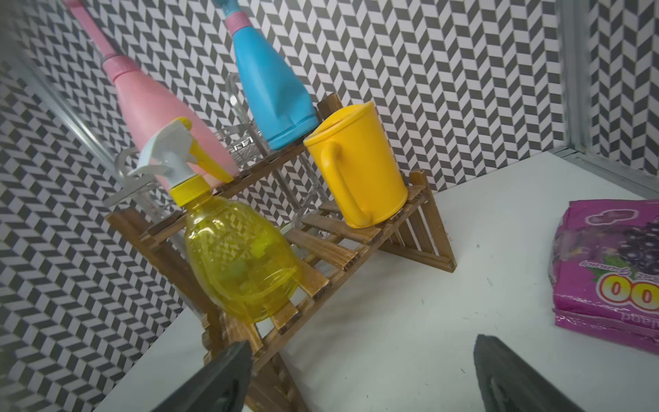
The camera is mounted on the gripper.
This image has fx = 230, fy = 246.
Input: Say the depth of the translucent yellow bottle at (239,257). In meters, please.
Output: 0.215 meters.
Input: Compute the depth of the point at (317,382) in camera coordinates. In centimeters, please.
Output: 30.9 centimeters.
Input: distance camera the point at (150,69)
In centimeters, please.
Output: 58.0 centimeters.
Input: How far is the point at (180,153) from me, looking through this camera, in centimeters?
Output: 20.2 centimeters.
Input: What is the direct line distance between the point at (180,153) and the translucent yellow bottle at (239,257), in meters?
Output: 0.100 meters.
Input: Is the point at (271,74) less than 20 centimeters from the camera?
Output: No.
